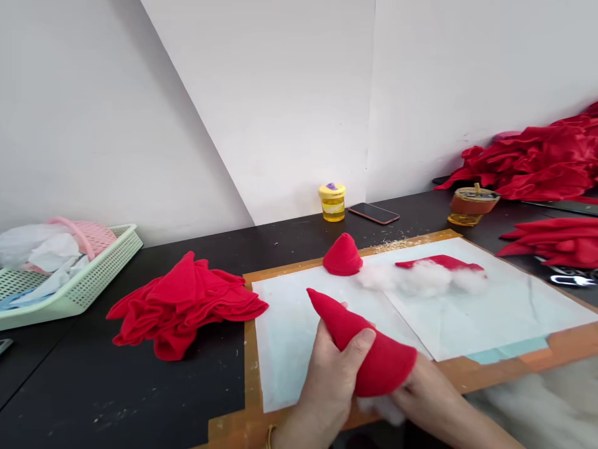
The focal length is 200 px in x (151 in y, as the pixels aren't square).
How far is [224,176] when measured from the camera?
563 millimetres

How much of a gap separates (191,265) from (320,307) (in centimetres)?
27.3

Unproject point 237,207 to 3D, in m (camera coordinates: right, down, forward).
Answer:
(-0.206, -0.077, 0.653)

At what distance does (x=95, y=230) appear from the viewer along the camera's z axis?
53.4cm

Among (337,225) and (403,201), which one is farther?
(403,201)

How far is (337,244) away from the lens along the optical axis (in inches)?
15.49

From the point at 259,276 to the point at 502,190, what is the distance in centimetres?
78.9

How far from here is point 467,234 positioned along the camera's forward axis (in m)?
0.52

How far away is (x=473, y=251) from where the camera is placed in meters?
0.46

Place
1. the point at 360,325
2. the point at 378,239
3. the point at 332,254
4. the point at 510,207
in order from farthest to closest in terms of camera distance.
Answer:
the point at 510,207 → the point at 378,239 → the point at 332,254 → the point at 360,325

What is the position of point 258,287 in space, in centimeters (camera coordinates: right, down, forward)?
(-9.1, 18.9, 44.5)

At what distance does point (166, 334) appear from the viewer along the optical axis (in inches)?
12.90

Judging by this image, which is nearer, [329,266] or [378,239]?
[329,266]

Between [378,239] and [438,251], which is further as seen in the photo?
[378,239]

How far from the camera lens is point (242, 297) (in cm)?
38.0

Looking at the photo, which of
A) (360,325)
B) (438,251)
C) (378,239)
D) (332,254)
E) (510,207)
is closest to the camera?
(360,325)

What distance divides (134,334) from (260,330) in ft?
0.64

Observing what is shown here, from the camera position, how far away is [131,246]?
61.7 centimetres

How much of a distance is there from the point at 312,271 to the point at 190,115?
559mm

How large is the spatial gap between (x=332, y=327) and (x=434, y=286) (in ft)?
0.74

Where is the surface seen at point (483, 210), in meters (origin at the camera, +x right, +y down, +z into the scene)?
(0.470, -0.048, 0.501)

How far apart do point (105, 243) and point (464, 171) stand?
1202 mm

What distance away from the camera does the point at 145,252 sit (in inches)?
26.60
